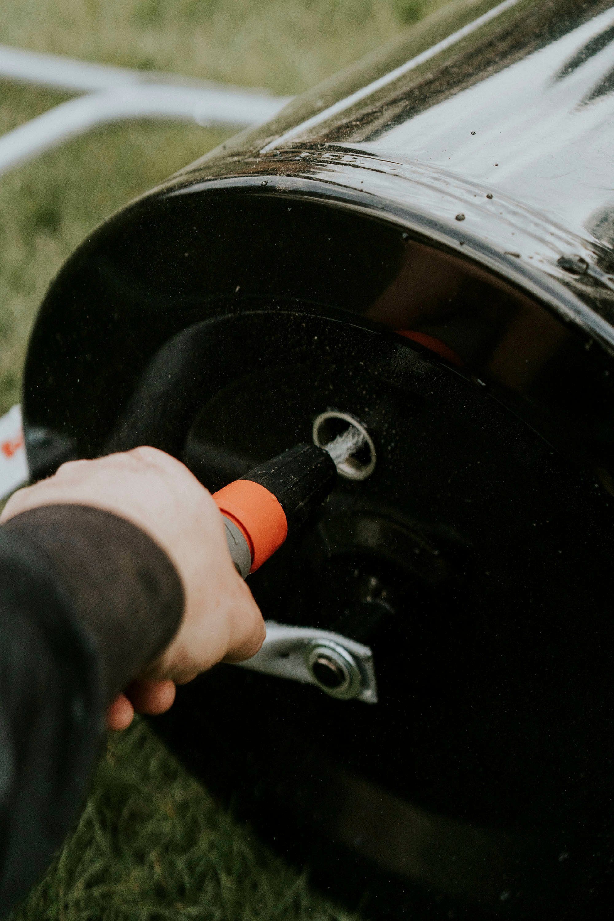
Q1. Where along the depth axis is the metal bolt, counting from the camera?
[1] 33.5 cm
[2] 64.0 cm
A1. 2

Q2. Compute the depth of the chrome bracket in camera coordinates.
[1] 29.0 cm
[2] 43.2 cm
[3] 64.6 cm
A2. 3

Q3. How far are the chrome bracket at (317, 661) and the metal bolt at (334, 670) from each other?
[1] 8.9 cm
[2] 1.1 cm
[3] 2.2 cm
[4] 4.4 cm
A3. 2

